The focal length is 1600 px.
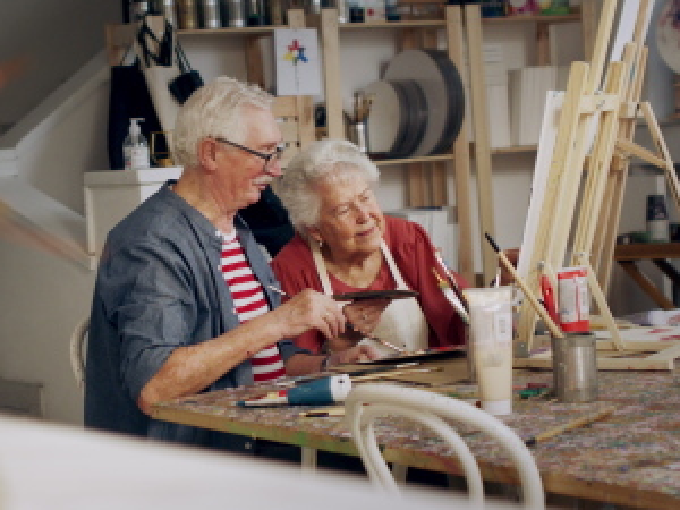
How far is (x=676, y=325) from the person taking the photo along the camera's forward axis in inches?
144

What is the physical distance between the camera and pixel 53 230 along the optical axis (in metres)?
6.25

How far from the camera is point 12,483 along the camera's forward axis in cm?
79

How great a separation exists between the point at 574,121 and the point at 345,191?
0.68m

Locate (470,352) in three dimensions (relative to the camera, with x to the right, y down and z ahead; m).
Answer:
(0.23, 0.17, 2.84)

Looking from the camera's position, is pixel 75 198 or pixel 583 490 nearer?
pixel 583 490

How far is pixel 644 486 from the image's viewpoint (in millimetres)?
2108

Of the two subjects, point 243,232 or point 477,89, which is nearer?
point 243,232

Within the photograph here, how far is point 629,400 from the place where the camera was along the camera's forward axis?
2.76 m

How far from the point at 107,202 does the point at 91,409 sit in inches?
110

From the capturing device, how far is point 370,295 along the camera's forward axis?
3.40 m

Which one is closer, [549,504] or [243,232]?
[549,504]

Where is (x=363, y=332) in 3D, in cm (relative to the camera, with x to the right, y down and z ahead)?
(5, 17, 360)

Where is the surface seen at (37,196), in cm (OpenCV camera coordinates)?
(-127, -25, 665)

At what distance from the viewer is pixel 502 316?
9.04 ft

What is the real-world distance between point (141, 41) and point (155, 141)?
0.45 meters

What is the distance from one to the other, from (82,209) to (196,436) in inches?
165

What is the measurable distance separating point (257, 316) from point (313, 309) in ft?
1.09

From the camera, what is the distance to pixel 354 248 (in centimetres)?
391

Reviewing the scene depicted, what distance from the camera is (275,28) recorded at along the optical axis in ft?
23.2

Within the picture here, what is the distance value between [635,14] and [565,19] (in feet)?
14.1

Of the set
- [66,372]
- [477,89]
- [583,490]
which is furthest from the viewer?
[477,89]

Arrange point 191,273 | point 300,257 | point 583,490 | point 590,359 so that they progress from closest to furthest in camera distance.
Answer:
point 583,490
point 590,359
point 191,273
point 300,257
